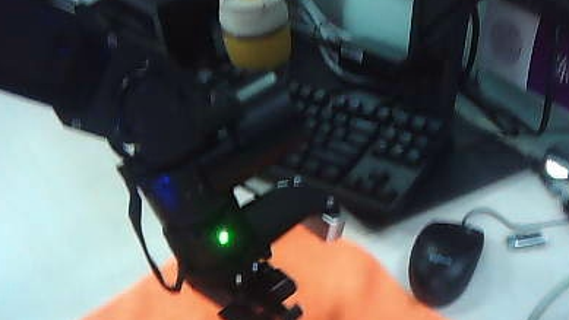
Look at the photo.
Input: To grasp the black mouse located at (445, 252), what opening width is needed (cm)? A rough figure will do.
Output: ~6 centimeters
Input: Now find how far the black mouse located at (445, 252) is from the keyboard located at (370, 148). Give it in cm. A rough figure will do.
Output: ~16 centimeters
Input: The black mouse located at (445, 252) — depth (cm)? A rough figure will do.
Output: ~60 centimeters
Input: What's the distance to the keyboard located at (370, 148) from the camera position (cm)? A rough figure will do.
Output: ~70 centimeters
